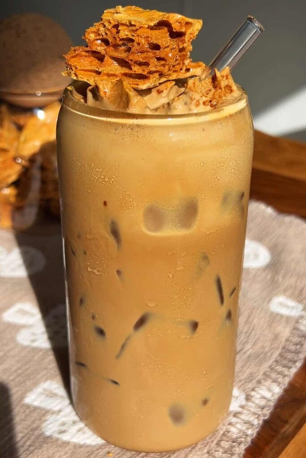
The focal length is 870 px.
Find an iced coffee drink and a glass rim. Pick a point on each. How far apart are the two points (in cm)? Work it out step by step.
Iced coffee drink: pixel (150, 231), depth: about 31.6 cm
Glass rim: pixel (144, 117), depth: about 30.1 cm
Difference in the image plane: about 4.0 cm
Depth difference = 31.6 - 30.1 = 1.5 cm
Distance = sqrt(difference in the image plane^2 + depth difference^2) = sqrt(4.0^2 + 1.5^2) = 4.3 cm
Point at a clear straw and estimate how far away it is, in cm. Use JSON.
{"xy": [235, 46], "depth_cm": 32.7}
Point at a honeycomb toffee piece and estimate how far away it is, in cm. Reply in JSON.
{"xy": [135, 48], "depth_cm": 30.6}
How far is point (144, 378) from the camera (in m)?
0.341
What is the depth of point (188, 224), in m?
0.317
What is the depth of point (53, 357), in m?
0.409
